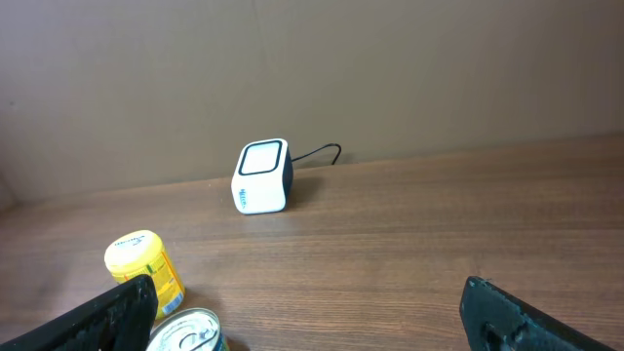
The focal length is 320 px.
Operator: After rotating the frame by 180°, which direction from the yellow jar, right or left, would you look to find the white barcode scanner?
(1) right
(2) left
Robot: 2
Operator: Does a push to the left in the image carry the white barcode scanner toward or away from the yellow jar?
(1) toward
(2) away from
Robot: 1
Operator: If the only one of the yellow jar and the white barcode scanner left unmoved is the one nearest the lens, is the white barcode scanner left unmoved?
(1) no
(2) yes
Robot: 1
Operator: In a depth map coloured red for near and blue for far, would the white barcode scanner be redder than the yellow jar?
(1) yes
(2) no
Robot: 2
